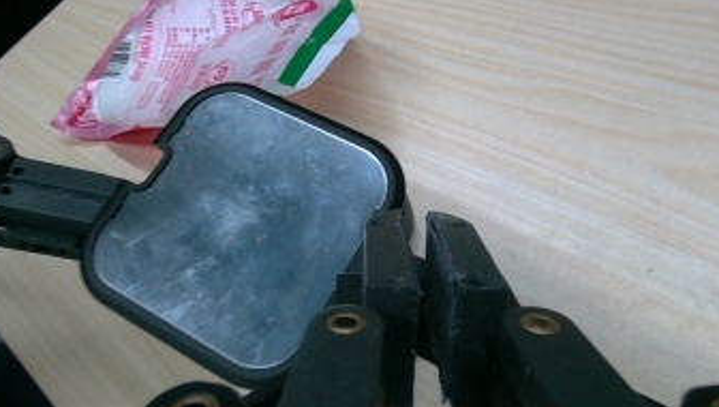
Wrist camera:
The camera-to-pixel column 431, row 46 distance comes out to 27.3 centimetres.
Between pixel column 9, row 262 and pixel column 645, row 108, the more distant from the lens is pixel column 9, row 262.
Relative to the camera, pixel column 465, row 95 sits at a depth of 24.8 centimetres.
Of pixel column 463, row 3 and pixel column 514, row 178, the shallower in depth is pixel column 514, row 178.
